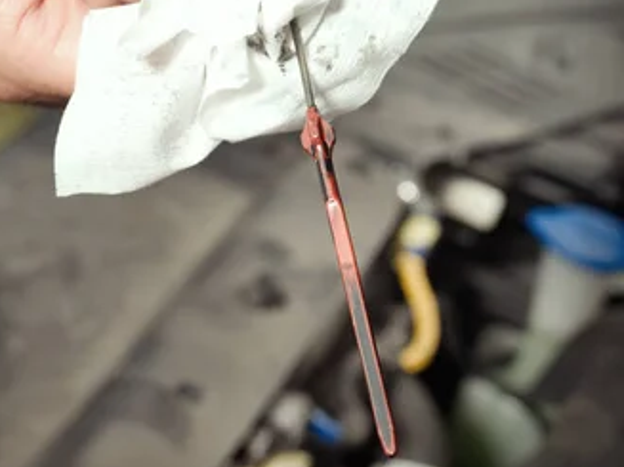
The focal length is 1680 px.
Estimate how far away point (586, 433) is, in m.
0.592
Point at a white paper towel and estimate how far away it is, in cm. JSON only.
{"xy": [243, 31], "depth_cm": 46.7}
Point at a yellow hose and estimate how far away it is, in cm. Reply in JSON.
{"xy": [418, 290], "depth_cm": 67.5}
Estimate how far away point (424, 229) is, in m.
0.691
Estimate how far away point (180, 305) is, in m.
0.641
